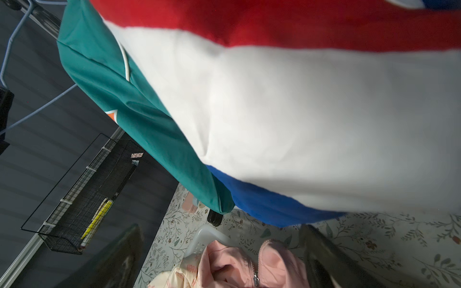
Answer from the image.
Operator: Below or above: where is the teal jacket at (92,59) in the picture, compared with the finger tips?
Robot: above
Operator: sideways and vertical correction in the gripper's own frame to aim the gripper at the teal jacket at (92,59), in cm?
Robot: 15.2 cm to the left, then 8.4 cm up
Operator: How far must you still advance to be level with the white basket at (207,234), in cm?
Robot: about 23.0 cm
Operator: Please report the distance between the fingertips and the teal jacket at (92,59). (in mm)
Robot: about 224 mm
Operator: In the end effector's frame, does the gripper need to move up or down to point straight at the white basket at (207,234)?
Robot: down
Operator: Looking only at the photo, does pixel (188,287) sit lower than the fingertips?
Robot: yes
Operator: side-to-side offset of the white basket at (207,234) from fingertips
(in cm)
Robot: 4.7 cm to the left
